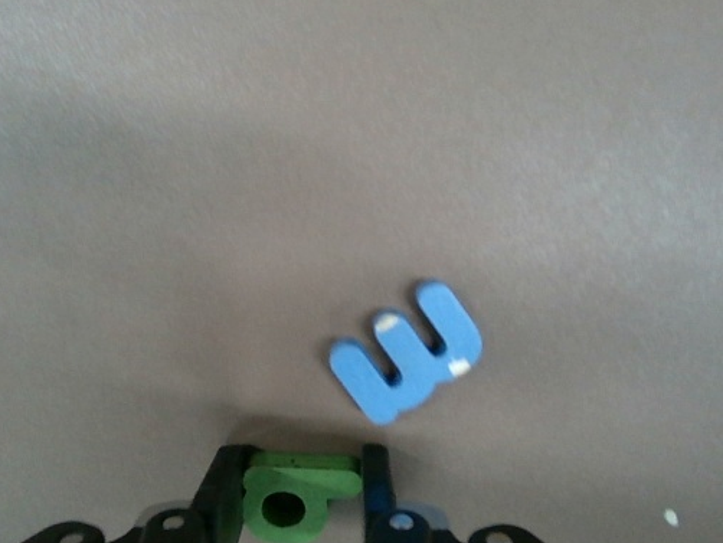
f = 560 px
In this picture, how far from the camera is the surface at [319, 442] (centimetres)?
15.2 centimetres

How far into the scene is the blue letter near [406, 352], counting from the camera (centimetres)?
14.0 centimetres

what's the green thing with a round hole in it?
it looks like a green toy letter with a stem and a round loop.

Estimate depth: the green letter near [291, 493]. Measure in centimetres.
15.3 centimetres

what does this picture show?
a black gripper is holding a green letter-shaped piece at the bottom, with a blue letter lying nearby on a plain greyish-brown surface.

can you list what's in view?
there's a blue letter, a green letter-shaped piece, a black gripper and a small white speck on a greyish-brown surface.

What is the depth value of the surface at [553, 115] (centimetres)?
14.0 centimetres

